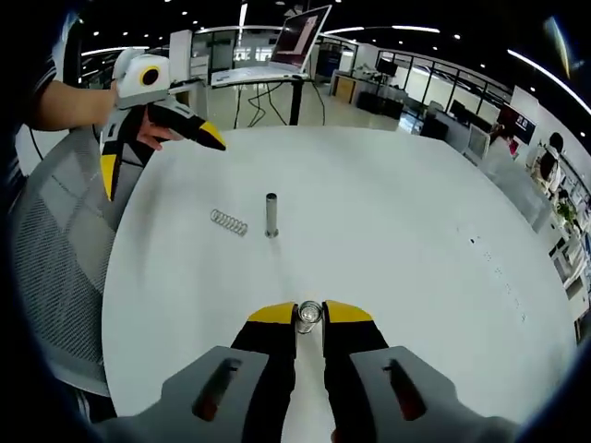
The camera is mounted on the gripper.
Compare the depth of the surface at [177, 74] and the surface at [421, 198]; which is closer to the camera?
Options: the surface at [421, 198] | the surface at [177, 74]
the surface at [421, 198]
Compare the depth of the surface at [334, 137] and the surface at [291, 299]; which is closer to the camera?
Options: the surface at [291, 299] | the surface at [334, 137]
the surface at [291, 299]
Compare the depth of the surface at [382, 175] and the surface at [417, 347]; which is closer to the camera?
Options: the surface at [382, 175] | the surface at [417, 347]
the surface at [417, 347]
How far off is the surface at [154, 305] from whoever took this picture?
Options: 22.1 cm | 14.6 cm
14.6 cm
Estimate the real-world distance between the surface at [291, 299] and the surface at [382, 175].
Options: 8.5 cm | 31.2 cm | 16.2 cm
31.2 cm
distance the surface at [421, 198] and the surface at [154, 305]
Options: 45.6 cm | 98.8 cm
45.6 cm
